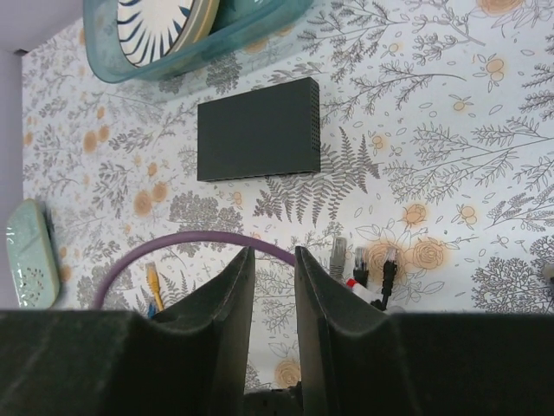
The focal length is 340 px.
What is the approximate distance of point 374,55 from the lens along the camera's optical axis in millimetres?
350

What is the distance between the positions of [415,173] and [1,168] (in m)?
0.818

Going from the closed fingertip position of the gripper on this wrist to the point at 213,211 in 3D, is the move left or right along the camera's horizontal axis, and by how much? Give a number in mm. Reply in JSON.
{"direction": "left", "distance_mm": 83}

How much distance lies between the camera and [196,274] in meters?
0.459

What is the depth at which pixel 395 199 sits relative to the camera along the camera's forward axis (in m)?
0.335

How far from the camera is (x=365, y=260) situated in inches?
13.64

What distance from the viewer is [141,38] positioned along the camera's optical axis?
0.476 meters

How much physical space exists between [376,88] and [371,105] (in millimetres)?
17

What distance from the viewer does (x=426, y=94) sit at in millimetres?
324

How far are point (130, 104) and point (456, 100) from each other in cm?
46.8

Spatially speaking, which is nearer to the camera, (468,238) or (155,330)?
(155,330)

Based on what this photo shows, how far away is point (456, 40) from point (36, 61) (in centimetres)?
79.1

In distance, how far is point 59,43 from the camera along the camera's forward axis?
66.1cm

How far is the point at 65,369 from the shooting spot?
0.030 m

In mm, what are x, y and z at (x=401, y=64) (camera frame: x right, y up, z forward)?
(124, 147, 337)

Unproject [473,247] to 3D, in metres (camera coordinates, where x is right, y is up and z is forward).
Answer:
(0.175, -0.032, 0.300)

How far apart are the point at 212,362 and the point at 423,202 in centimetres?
30.4

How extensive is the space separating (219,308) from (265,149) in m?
0.314

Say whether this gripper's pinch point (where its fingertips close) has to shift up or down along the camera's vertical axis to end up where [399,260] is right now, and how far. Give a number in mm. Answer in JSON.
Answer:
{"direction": "down", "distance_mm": 28}

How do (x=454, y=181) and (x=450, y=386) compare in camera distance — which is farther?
(x=454, y=181)

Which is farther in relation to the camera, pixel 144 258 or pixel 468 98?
pixel 144 258

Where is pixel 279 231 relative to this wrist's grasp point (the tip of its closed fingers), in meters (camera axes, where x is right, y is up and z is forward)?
(0.004, -0.004, 0.249)

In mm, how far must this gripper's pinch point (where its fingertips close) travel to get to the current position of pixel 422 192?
226

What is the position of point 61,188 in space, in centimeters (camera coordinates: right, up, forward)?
(-40.9, 4.4, 63.7)

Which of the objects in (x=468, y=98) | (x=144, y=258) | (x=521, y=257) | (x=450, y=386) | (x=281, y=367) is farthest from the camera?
(x=144, y=258)

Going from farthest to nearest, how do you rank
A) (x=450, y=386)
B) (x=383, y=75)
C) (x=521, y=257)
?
(x=383, y=75) > (x=521, y=257) > (x=450, y=386)

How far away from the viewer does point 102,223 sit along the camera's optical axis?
567 mm
